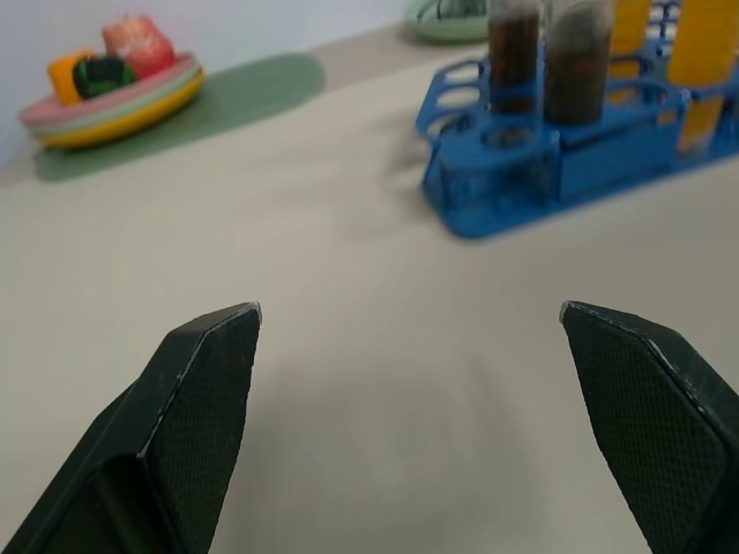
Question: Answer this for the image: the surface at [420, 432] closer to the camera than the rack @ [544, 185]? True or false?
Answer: true

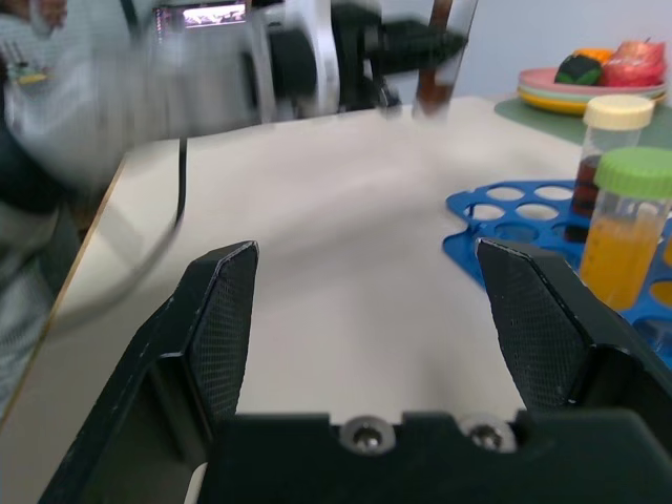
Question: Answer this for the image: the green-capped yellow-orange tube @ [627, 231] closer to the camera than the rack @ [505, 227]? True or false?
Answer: true

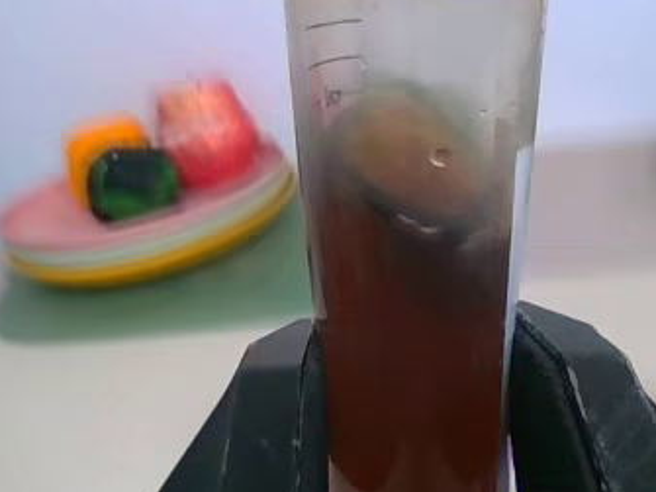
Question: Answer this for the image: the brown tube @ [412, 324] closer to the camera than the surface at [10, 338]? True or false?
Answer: true

